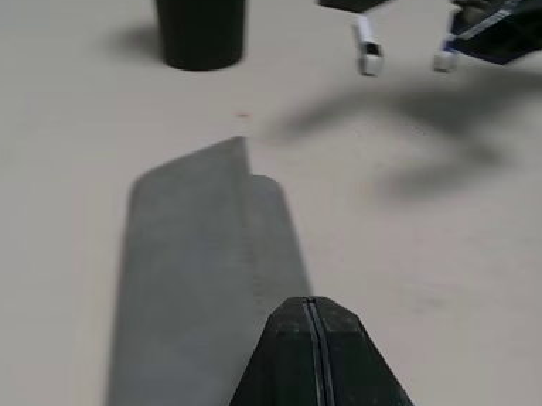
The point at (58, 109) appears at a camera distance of 13 inches.
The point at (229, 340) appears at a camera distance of 6 inches.
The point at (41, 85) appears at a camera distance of 14 inches.
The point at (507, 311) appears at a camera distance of 8 inches.
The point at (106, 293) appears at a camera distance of 8 inches.
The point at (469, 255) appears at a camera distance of 9 inches.
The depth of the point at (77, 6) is 20 inches.
